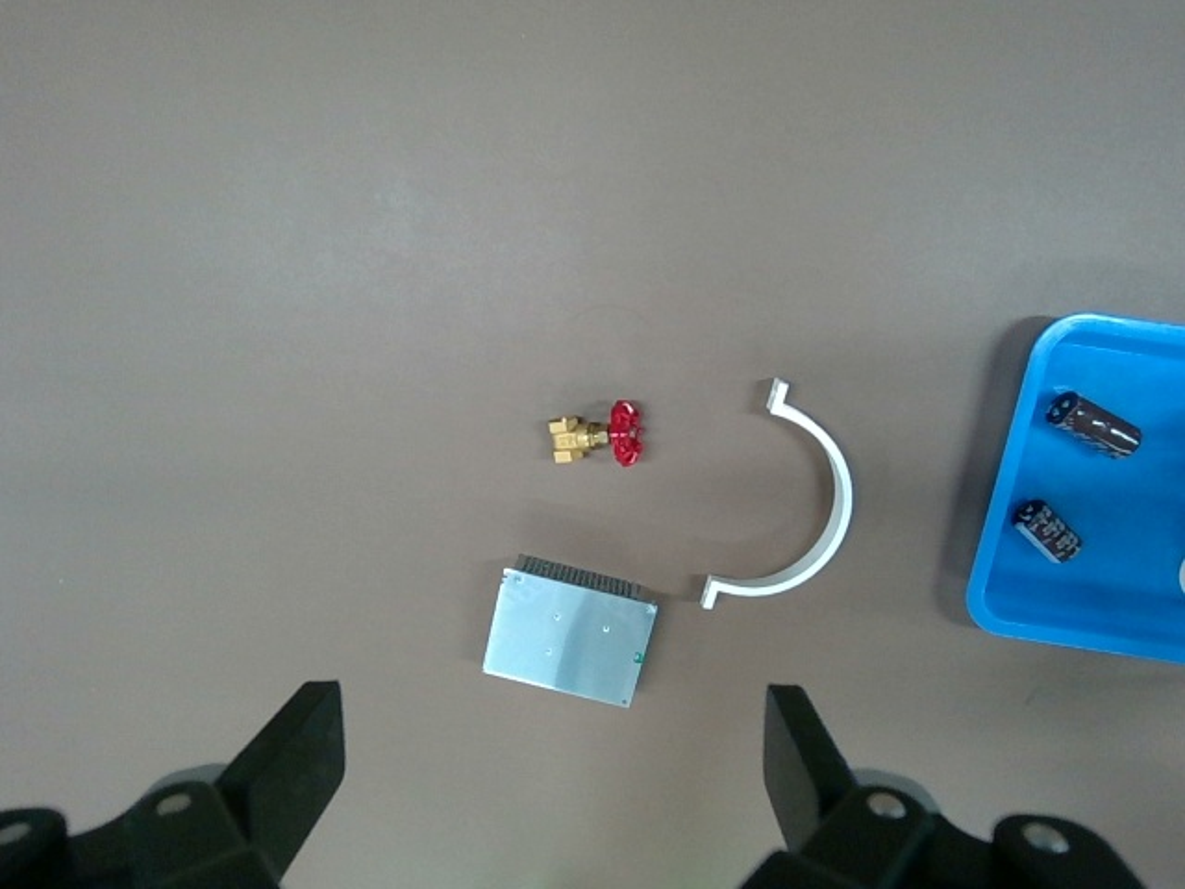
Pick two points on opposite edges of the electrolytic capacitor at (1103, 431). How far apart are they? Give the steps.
Physical size ≈ 6.9 cm
Endpoints: (1053, 402), (1135, 449)
Size in pixels = √((1135 - 1053)² + (449 - 402)²) = 95 px
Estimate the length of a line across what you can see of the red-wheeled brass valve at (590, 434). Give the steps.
Physical size ≈ 7.2 cm
Endpoints: (553, 437), (641, 432)
Size in pixels = √((641 - 553)² + (437 - 432)²) = 88 px
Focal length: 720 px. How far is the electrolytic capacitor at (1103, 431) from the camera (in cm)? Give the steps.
Depth = focal length × physical size / size in pixels = 720 × 6.9 / 95 = 52.3 cm
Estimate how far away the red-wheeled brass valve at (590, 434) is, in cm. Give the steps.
Depth = focal length × physical size / size in pixels = 720 × 7.2 / 88 = 58.9 cm
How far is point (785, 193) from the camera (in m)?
0.552
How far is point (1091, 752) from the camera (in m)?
0.634
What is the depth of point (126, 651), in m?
0.667
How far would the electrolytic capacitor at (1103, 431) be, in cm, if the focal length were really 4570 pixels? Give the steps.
Depth = focal length × physical size / size in pixels = 4570 × 6.9 / 95 = 331.9 cm
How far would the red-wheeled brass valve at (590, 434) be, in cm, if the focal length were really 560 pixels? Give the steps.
Depth = focal length × physical size / size in pixels = 560 × 7.2 / 88 = 45.8 cm
